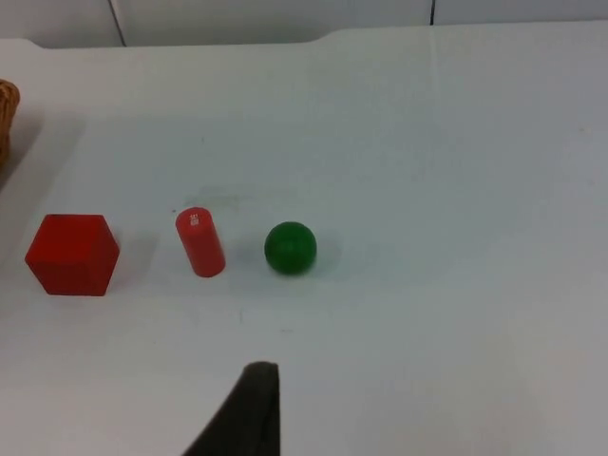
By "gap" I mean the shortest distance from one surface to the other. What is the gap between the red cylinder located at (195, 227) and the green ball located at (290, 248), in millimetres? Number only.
36

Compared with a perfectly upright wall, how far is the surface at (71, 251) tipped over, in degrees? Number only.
87

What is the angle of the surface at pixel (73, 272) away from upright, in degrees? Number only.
1

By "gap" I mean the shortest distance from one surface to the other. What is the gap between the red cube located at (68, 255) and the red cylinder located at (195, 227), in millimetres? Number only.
65

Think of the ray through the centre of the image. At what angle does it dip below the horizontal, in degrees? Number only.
48

